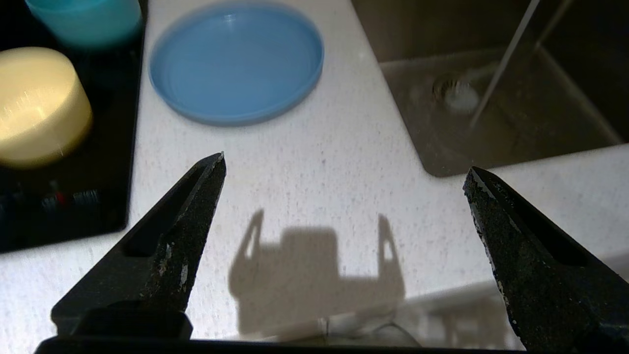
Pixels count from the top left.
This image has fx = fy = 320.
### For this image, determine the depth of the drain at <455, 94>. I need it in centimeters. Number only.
68.8

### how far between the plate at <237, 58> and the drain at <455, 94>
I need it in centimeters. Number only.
49.4

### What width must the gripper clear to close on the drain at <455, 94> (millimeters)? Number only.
104

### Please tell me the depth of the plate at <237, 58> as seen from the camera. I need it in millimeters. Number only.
396

